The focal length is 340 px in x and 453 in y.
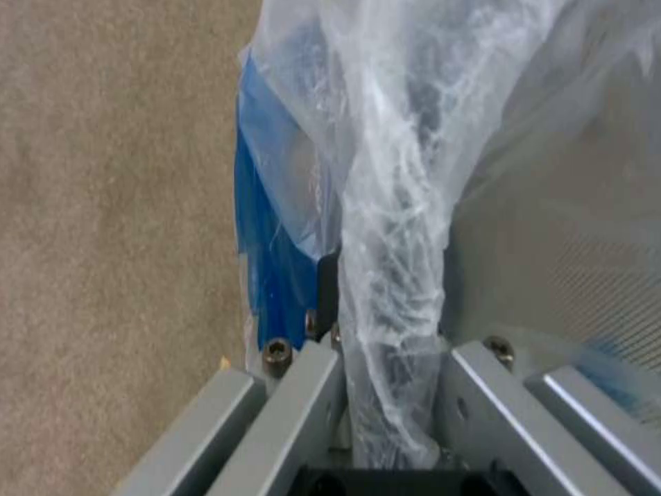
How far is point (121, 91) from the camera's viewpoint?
1.134 feet

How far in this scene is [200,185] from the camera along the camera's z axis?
0.364 m

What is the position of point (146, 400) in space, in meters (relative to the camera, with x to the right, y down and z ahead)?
(-0.201, 0.124, 0.360)

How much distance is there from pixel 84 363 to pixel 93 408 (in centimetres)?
3.8

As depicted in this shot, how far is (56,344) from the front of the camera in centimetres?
34.2

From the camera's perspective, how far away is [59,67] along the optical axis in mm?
334

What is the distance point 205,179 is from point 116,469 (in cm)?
25.4

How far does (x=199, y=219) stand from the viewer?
365mm

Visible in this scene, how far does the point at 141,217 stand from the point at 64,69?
0.132 meters

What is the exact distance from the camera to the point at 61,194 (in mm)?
338

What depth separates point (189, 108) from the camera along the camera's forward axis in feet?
1.178

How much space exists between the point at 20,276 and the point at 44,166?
8.7 centimetres

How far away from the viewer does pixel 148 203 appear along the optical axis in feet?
1.163

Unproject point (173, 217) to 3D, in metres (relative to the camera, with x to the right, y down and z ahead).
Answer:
(-0.169, -0.024, 0.360)
